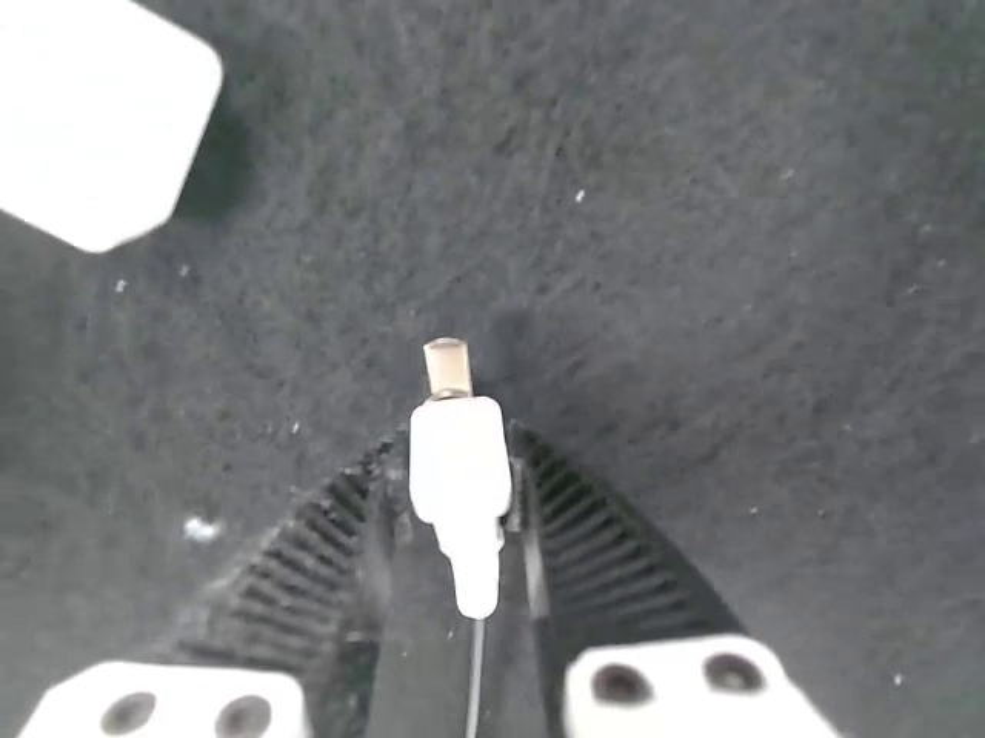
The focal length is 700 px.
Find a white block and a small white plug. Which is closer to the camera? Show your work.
White block: at (93, 122), depth ≈ 8.8 cm
Small white plug: at (456, 468), depth ≈ 10.9 cm
Comparison: 8.8 < 10.9
Closer to the camera: white block
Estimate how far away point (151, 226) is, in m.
0.104
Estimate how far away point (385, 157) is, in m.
0.109
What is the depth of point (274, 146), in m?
0.108
